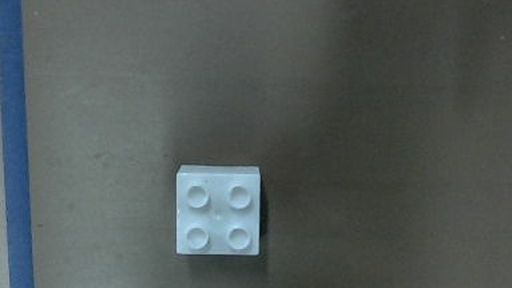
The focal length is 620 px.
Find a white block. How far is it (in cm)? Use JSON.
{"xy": [217, 197], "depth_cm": 23.3}
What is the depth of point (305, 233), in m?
0.255
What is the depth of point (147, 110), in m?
0.244
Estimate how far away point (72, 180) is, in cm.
24.8
